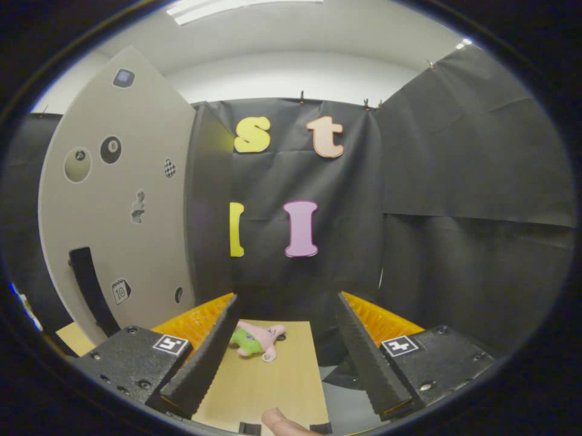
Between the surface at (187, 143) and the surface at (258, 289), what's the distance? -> Estimated: 0.718 metres.
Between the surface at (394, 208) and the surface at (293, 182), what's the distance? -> Estimated: 0.435 metres.
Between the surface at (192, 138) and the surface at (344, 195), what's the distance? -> Estimated: 0.622 metres.
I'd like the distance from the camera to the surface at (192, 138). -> Close to 0.374 metres.
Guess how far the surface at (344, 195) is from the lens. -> Roughly 0.801 metres.
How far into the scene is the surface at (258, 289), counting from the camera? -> Close to 0.816 metres.
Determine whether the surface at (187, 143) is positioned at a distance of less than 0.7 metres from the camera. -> Yes.
